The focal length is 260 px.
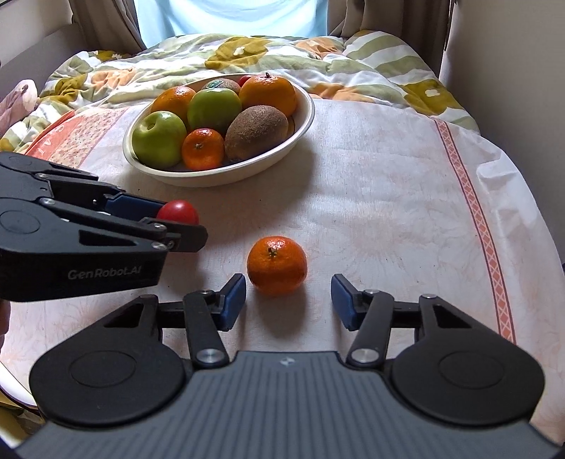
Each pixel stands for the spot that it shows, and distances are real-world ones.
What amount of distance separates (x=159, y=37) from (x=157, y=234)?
1.769m

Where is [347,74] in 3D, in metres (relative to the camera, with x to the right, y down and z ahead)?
(0.190, -0.443, 0.710)

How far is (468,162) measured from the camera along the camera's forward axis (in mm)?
245

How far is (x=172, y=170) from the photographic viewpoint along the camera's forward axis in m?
0.228

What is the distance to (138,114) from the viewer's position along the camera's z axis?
0.254 m

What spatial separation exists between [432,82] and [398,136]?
684 millimetres

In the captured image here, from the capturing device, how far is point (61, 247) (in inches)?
2.46

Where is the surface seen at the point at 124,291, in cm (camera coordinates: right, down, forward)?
(-12.1, 5.5, 16.5)

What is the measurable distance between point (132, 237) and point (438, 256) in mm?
202

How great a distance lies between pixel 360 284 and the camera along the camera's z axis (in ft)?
0.555

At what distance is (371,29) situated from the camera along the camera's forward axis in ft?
2.945

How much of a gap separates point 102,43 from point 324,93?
1.495 metres

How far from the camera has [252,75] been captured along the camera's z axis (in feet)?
0.971

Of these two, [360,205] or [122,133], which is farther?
[122,133]

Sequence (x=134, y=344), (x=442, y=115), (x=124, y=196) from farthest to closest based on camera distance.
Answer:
(x=442, y=115) > (x=124, y=196) > (x=134, y=344)

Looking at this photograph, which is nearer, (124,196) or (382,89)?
(124,196)

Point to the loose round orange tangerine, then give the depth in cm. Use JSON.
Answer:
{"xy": [276, 266], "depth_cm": 14.8}

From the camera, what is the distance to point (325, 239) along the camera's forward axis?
7.57 inches
